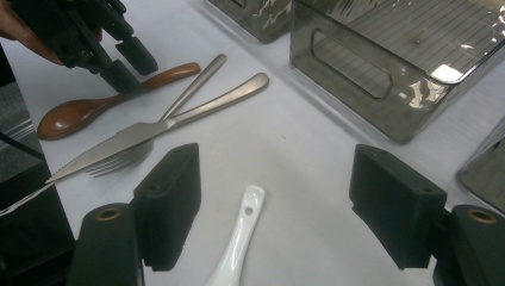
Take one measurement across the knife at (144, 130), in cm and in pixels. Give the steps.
Real size ≈ 21.4 cm
Edge pixels: (66, 164), (267, 77)
Size in pixels = sqrt((267 - 66)^2 + (164 - 77)^2) = 219 px
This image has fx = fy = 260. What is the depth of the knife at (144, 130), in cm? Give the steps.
Depth = focal length * real size / size in pixels = 260 * 21.4 / 219 = 25.4 cm
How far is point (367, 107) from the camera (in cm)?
23.0
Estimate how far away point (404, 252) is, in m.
0.072
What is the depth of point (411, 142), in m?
0.228
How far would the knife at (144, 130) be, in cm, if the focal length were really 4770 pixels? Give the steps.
Depth = focal length * real size / size in pixels = 4770 * 21.4 / 219 = 466.1 cm
